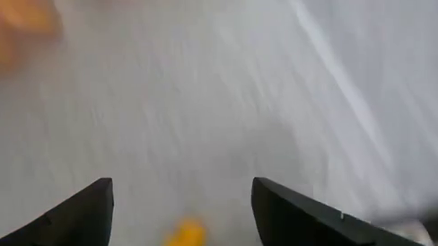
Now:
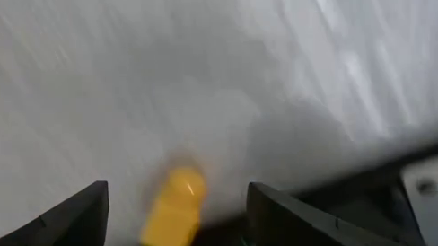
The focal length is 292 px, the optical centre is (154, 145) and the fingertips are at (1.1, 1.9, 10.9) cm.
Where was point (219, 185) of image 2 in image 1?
[219, 243]
